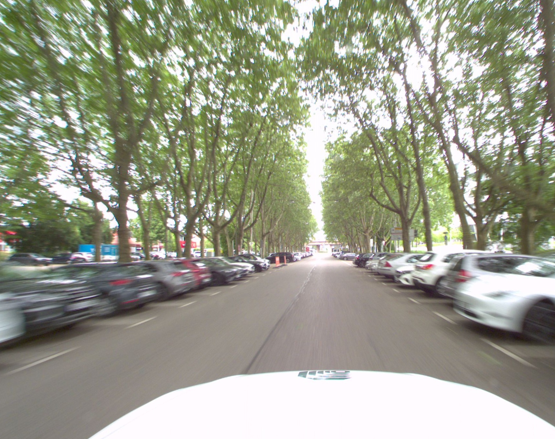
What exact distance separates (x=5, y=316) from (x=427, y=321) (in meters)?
7.10

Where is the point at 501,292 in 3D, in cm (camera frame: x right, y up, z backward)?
(390, -125, -499)

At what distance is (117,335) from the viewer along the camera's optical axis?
6369 millimetres

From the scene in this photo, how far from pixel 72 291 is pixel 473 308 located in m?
7.81

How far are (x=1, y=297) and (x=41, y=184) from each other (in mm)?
24460

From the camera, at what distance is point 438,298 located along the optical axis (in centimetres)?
940

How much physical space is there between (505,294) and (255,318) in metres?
5.02

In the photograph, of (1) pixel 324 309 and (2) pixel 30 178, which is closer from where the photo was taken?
(1) pixel 324 309

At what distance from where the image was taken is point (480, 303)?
522 cm

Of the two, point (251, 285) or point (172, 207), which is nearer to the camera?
point (251, 285)

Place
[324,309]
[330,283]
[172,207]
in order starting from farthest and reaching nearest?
[172,207]
[330,283]
[324,309]

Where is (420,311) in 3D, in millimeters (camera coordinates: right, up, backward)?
(3477, -2199, -7167)

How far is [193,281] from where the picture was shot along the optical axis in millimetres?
12061

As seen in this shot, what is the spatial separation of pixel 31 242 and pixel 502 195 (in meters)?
56.0

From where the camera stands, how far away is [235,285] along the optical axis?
15.5 meters

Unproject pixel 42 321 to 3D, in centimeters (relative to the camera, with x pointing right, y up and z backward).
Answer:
(-409, -180, -610)

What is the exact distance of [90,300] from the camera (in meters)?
7.02

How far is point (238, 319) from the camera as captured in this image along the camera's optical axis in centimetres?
712

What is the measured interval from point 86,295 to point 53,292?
0.68 meters

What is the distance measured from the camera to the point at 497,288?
16.7 ft

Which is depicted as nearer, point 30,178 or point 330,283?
point 330,283

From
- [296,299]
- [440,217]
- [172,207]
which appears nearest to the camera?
[296,299]

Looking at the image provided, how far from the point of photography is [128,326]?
7.04 m
